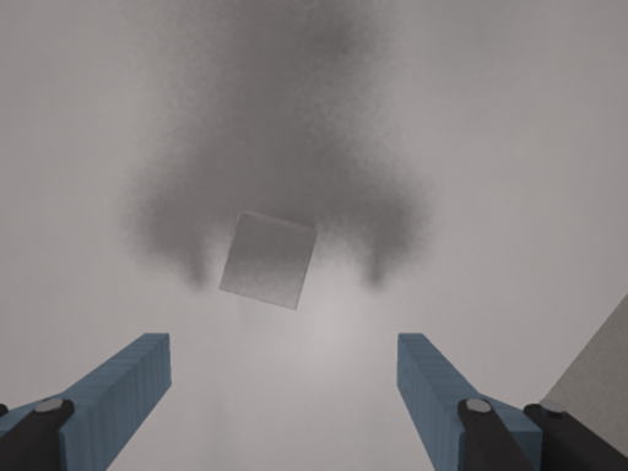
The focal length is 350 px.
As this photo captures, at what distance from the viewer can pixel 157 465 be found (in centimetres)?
18.8

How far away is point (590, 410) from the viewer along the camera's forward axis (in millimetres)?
1025

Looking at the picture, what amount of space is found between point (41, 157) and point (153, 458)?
165 millimetres

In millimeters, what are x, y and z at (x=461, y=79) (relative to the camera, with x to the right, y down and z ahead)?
(72, -76, 172)

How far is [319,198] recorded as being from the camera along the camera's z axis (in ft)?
0.58

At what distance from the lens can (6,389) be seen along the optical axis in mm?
183

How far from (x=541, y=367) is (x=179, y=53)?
242mm

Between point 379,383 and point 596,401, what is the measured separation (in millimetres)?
1217

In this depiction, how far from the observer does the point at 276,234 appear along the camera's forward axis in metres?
0.14

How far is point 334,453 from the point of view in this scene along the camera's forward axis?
18.8cm

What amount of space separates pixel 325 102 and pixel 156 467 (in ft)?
0.69

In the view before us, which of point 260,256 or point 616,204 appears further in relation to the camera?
point 616,204

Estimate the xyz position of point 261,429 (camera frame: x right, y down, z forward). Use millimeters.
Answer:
(-28, 103, 186)

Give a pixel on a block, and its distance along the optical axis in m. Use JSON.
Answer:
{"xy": [268, 259], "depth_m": 0.145}

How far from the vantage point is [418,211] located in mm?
178

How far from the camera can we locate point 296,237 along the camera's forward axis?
14.4 cm

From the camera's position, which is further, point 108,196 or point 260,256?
point 108,196
